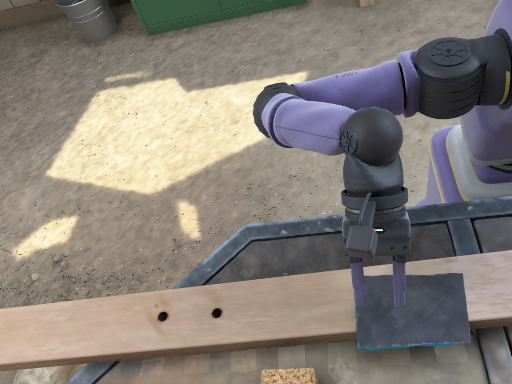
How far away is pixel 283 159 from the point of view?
1.786 meters

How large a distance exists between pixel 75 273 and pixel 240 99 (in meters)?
1.000

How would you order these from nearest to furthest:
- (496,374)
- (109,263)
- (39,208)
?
1. (496,374)
2. (109,263)
3. (39,208)

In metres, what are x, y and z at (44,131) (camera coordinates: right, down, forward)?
(-1.047, -0.299, 2.273)

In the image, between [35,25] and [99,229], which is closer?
[99,229]

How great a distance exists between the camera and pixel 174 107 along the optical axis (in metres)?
2.145

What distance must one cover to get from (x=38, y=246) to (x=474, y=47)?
5.631ft

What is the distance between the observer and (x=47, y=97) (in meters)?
2.449

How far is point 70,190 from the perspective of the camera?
6.454 feet

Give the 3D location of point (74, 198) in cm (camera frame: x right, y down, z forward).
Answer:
(-76.4, 2.7, 193.5)

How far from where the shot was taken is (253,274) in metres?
0.646

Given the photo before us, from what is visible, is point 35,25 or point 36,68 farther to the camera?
point 35,25

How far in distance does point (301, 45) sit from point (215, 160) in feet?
2.488

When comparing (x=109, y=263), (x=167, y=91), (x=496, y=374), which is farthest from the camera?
(x=167, y=91)

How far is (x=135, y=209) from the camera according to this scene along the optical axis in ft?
5.957

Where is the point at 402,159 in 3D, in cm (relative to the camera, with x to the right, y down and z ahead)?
(52.6, -11.7, 165.1)

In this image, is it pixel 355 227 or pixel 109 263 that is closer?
pixel 355 227

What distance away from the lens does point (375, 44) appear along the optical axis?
2.071 metres

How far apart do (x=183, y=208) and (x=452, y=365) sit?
1.346 m

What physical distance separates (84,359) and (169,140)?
147.8cm

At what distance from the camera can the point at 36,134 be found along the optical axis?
2.276m

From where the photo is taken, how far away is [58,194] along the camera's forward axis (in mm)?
1970

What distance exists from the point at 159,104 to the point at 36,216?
74.0 centimetres
